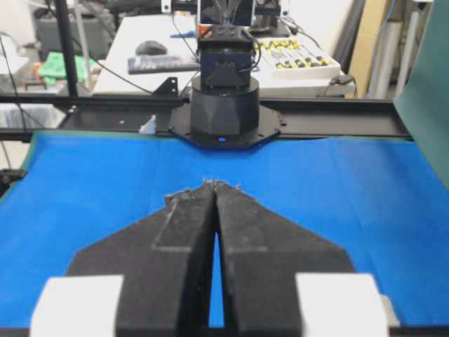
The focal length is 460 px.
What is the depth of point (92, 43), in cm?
289.6
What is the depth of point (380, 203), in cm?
66.0
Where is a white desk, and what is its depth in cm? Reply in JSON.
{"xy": [134, 78], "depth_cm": 113.0}
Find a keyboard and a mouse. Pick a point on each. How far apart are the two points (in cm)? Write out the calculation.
Keyboard: at (163, 64), depth ≈ 118.7 cm
Mouse: at (151, 47), depth ≈ 128.4 cm
Offset in the image plane ≈ 8.5 cm
Depth offset = 128.4 − 118.7 = 9.7 cm
Total distance = √(offset in the image plane² + depth offset²) = √(8.5² + 9.7²) = 12.9 cm
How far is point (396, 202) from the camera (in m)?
0.664
